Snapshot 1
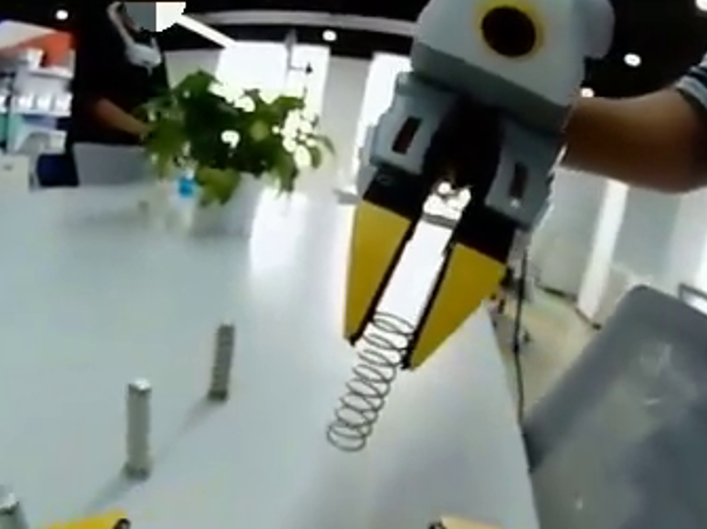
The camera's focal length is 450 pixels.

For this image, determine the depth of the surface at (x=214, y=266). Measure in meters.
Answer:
0.631 meters.
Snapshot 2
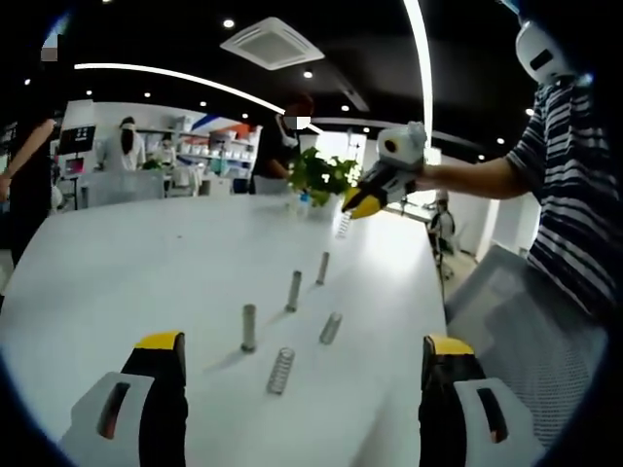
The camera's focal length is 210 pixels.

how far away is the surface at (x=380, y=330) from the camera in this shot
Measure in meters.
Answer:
0.261 meters.
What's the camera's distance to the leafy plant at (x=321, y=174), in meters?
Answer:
0.895 meters.
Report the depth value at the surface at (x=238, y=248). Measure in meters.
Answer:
0.454 meters.
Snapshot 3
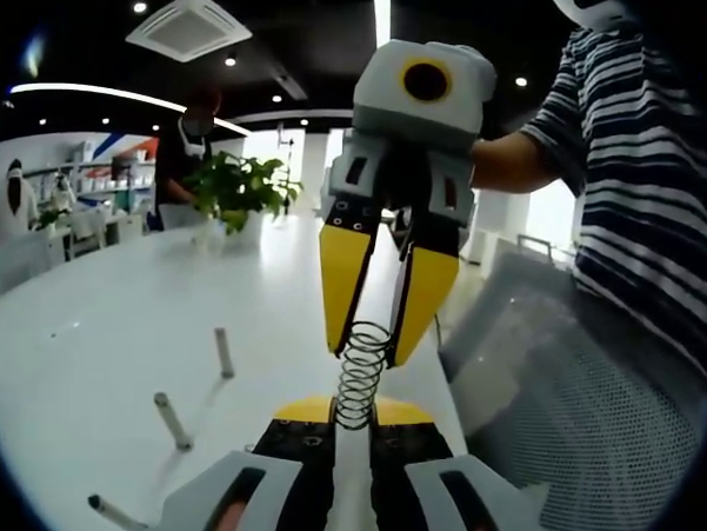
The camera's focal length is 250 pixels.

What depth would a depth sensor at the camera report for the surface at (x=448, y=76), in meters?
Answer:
0.099 meters.
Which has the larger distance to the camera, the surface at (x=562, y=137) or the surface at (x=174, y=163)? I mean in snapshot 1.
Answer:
The surface at (x=174, y=163).
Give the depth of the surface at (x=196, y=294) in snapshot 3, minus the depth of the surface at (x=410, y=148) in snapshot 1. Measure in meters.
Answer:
0.226 meters.
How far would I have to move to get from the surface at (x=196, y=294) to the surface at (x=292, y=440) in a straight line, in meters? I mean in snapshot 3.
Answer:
0.436 meters.
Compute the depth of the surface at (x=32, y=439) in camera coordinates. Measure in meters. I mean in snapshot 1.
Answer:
0.197 meters.
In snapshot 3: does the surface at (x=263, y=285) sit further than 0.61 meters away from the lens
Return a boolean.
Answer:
False
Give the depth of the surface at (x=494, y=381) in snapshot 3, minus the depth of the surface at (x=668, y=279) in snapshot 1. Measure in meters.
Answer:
-3.408 meters.
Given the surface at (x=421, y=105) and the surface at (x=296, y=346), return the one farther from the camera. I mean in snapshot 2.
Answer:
The surface at (x=421, y=105).
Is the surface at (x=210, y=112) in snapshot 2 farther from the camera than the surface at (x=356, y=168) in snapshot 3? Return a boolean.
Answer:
True
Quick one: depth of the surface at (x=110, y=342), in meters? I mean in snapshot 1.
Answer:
0.339 meters.
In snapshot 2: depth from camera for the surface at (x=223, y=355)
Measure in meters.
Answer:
0.176 meters.
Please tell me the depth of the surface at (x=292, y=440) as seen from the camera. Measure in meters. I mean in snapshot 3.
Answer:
0.066 meters.
